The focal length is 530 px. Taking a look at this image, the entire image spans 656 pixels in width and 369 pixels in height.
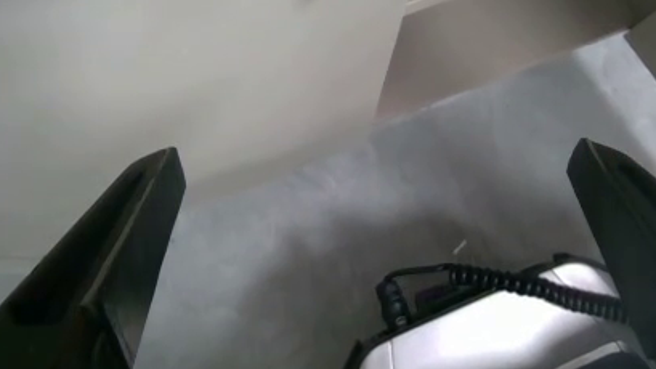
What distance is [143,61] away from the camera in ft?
0.90

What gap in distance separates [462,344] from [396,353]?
63 millimetres

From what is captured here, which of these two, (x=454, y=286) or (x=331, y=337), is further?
(x=331, y=337)

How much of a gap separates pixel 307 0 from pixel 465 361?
36.7cm

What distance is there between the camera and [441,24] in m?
0.64

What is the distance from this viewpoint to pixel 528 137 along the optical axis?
2.491 feet

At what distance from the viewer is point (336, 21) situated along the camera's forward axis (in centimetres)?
31.6

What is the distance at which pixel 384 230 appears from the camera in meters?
0.74

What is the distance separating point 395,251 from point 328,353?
6.58 inches

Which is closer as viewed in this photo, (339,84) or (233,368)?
(339,84)

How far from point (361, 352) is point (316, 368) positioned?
8.81 inches

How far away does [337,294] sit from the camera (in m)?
0.72

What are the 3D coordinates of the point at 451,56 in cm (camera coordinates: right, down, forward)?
(15.1, -15.6, 63.7)

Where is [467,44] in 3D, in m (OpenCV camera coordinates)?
(0.172, -0.172, 0.639)

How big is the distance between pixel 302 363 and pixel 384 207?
0.787 feet

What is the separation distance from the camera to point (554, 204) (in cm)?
74.6

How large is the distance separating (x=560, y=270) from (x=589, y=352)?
0.263 ft

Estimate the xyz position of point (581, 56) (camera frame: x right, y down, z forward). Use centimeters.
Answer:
(38.1, -19.2, 77.5)

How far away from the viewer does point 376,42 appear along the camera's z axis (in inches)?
14.59

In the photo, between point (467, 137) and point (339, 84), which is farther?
point (467, 137)

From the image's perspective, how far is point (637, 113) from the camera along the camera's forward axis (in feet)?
2.51
